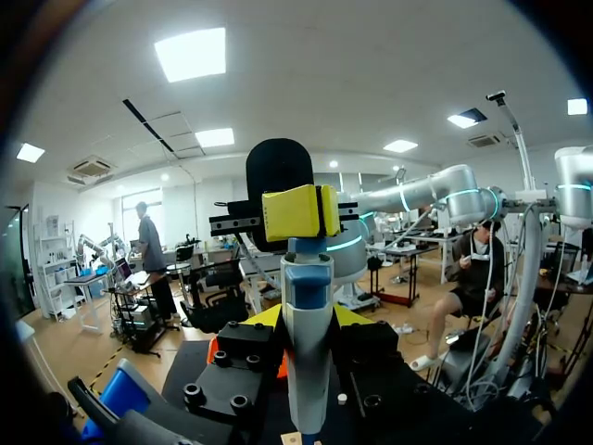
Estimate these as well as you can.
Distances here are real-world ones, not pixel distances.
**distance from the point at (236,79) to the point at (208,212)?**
Somewhere around 3.89 meters.

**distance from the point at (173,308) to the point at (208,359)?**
Somewhere around 2.41 meters.

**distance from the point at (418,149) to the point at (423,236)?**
Somewhere around 2.43 meters.

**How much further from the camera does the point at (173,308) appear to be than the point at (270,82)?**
That's about 0.50 meters.

